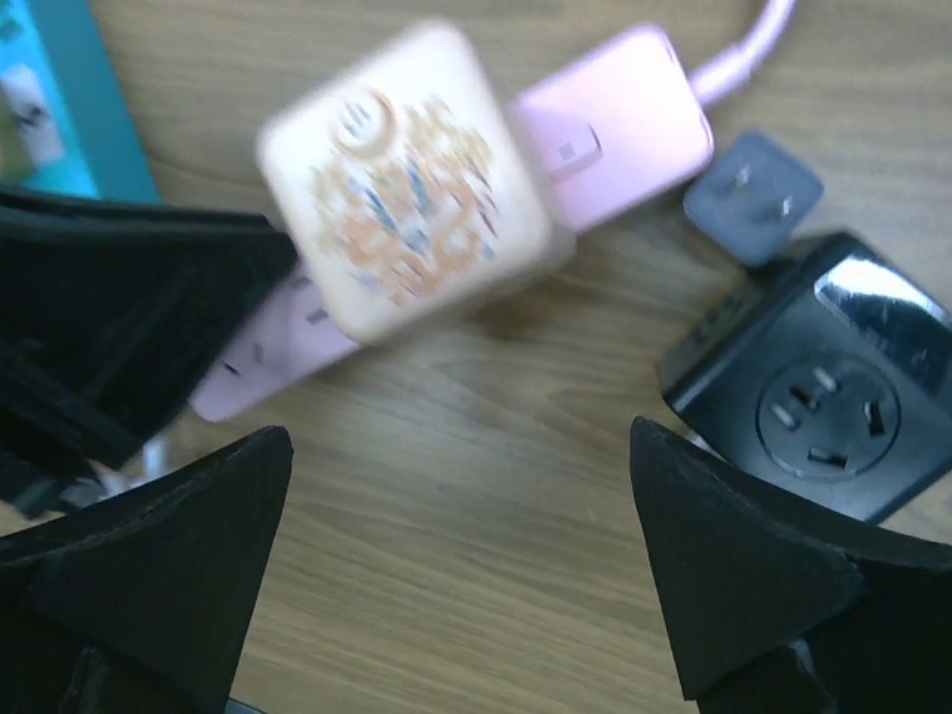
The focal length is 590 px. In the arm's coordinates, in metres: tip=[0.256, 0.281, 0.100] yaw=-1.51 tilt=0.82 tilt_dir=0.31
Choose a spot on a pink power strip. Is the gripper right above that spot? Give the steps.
Pink power strip: at (616, 125)
Spot straight below the gripper: (516, 396)
Gap right in the image ≈ 0.037 m
Gap up in the image ≈ 0.085 m
Image right, in the arm's axes = (cos(yaw), sin(yaw)) = (cos(-1.51), sin(-1.51)) = (0.061, -0.998)
Image up, in the arm's axes = (-sin(yaw), cos(yaw)) = (0.998, 0.061)
Move = gap right × image right + gap up × image up = 0.037 × (0.061, -0.998) + 0.085 × (0.998, 0.061) = (0.087, -0.032) m
Goal = tip + move = (0.256, 0.281) + (0.087, -0.032) = (0.343, 0.249) m
Distance to move = √(0.087² + (-0.032)²) = 0.093 m
Lined up (within 0.02 m)? 0.093 ≥ 0.02, so no
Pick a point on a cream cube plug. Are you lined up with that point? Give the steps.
Cream cube plug: at (414, 197)
Spot straight below the gripper: (516, 396)
Gap right in the image ≈ -0.004 m
Gap up in the image ≈ 0.056 m
Image right, in the arm's axes = (cos(yaw), sin(yaw)) = (cos(-1.51), sin(-1.51)) = (0.061, -0.998)
Image up, in the arm's axes = (-sin(yaw), cos(yaw)) = (0.998, 0.061)
Move = gap right × image right + gap up × image up = -0.004 × (0.061, -0.998) + 0.056 × (0.998, 0.061) = (0.056, 0.007) m
Goal = tip + move = (0.256, 0.281) + (0.056, 0.007) = (0.312, 0.288) m
Distance to move = √(0.056² + 0.007²) = 0.056 m
Lined up (within 0.02 m)? 0.056 ≥ 0.02, so no
